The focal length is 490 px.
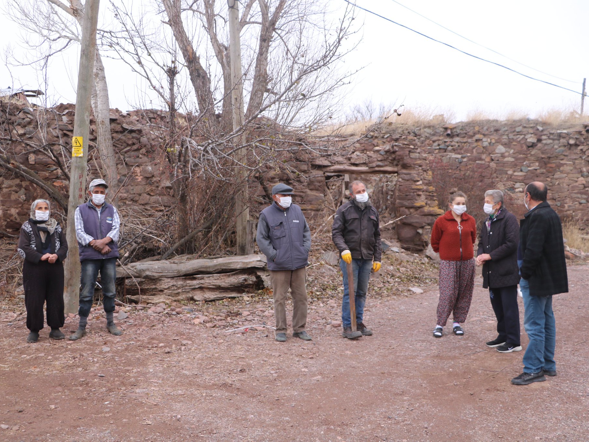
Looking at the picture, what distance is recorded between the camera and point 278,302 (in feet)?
18.3

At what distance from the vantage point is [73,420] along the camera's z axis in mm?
3388

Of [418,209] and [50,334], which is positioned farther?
[418,209]

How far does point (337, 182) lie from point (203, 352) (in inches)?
342

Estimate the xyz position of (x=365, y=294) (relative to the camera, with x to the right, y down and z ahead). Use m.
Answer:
(0.85, 0.88, 5.85)

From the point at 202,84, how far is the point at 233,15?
1455 mm

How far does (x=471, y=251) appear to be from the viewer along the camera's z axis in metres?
5.55

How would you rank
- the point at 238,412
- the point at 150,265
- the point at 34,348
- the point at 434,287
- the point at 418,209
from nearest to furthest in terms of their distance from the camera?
the point at 238,412
the point at 34,348
the point at 150,265
the point at 434,287
the point at 418,209

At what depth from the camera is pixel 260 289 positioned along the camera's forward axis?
26.3 ft

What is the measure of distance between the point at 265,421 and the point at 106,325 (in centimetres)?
319

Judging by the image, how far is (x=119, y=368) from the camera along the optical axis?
4514 millimetres

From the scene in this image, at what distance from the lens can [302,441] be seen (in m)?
3.14

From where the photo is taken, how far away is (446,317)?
5642 millimetres

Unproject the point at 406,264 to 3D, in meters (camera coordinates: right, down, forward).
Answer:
(2.49, 0.97, 10.82)

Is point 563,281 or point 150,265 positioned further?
point 150,265

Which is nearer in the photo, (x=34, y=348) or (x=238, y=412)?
(x=238, y=412)

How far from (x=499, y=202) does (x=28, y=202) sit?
879 cm

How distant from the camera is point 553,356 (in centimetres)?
439

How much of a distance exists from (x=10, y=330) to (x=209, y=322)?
233 centimetres

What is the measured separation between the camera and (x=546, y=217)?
4.02m

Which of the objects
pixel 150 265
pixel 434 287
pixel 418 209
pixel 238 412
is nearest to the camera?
pixel 238 412

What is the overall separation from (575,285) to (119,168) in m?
9.34

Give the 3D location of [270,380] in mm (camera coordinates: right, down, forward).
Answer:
(-211, 1419, 4322)
